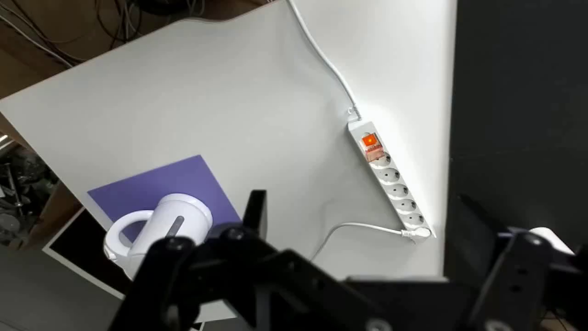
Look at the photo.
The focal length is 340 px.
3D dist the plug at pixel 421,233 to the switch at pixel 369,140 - 0.25 m
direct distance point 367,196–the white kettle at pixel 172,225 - 0.42 m
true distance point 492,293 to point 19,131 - 0.92 m
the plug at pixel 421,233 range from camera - 0.72 m
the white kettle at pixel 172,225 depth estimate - 0.71 m
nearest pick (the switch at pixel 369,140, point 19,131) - The switch at pixel 369,140
